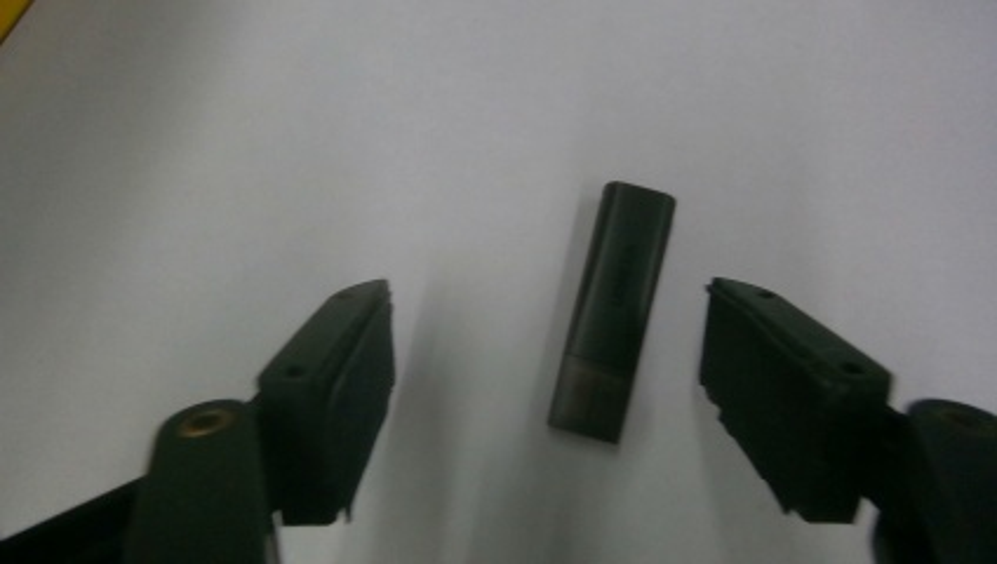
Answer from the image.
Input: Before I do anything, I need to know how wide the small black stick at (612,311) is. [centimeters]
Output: About 1.7 centimeters across.
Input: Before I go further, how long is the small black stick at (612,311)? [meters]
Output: It's about 0.062 meters long.
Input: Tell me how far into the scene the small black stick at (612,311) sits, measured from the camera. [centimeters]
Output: The depth is 12.0 centimeters.
